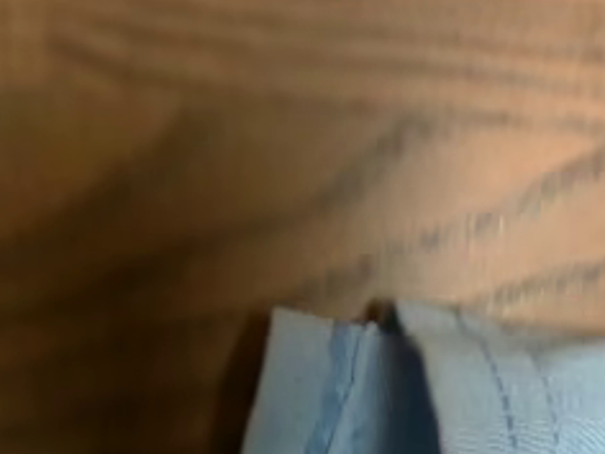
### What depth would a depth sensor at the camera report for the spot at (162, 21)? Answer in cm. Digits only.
12.9

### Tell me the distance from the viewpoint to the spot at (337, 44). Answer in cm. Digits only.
12.8

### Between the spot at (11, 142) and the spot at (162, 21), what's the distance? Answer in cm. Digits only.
2.7

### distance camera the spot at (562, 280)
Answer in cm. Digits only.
12.6

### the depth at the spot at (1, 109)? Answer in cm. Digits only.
12.8

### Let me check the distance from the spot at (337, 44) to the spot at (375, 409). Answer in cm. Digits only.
5.4

